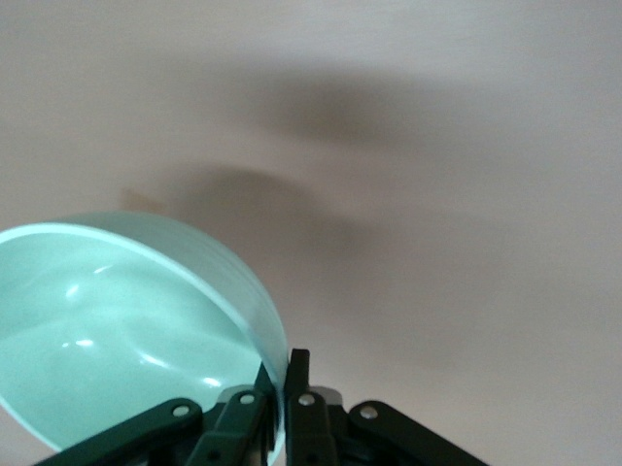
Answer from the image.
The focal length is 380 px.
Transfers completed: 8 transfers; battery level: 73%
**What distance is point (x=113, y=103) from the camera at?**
Somewhere near 25.0 cm.

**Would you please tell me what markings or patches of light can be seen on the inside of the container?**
There are several small, bright white reflections on its glossy inside.

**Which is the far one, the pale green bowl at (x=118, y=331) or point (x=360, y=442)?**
the pale green bowl at (x=118, y=331)

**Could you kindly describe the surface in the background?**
It is a plain, pale greyish surface with soft shadows on it.

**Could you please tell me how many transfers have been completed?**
8 transfers

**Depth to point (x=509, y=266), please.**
Close to 26.7 cm.

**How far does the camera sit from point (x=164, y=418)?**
It's roughly 10.6 cm from the lens.

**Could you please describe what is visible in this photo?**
A black gripper at the bottom of the view is holding the rim of a pale green, bowl-like container with a shiny inside. Behind it is a plain, pale surface with soft, blurry shadows across it.

